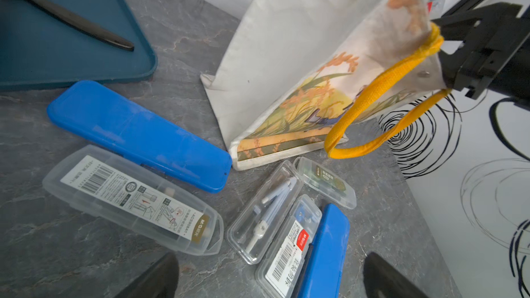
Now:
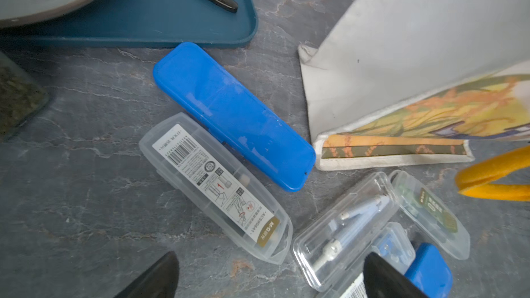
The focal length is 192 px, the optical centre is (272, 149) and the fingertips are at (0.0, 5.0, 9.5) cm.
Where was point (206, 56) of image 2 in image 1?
[108, 91]
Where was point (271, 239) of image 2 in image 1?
[204, 234]
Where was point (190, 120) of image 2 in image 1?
[101, 150]
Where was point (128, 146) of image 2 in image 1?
[25, 191]
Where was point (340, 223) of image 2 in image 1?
[263, 206]
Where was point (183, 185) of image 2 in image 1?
[104, 210]
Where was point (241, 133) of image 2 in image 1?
[159, 152]
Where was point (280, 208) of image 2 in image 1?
[208, 207]
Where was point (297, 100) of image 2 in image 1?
[208, 118]
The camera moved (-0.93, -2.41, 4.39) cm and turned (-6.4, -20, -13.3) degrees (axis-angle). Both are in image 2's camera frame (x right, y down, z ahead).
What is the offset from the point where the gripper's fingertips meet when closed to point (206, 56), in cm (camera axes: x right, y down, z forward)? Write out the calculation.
In image 1: (108, 91)
Lens distortion: small
Without the rotation = (108, 91) rotated by (6.4, 20, 13.3) degrees = (212, 55)
Parallax in x = 212 - 206 = 6 px, too small to triangulate
Estimated depth: about 17.3 cm
Right of the camera: about -6.0 cm
Down from the camera: about -7.8 cm
Offset = (right, down, depth) - fingertips = (-6.0, -7.8, 17.3) - (0.0, 5.0, 9.5) = (-6.0, -12.8, 7.8) cm
Is that point where the fingertips would close? no
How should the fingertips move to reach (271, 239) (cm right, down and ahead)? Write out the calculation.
In image 1: (204, 234)
Lens distortion: small
Without the rotation = (204, 234) rotated by (6.4, 20, 13.3) degrees = (261, 196)
Parallax in y = 196 - 239 = -43 px
Pixels from centre = 196 - 149 = 47 px
Depth = (focal length * move down - pixels from centre * move ahead) / parallax = (192 * (-2.41) - 47 * 4.39) / (-43) = (-462.72 - 206.33) / (-43) = -669.05 / (-43) = 15.6 cm
Right of the camera: about -0.1 cm
Down from the camera: about 6.8 cm
Offset = (right, down, depth) - fingertips = (-0.1, 6.8, 15.6) - (0.0, 5.0, 9.5) = (-0.1, 1.8, 6.1) cm
Is that point where the fingertips would close? no
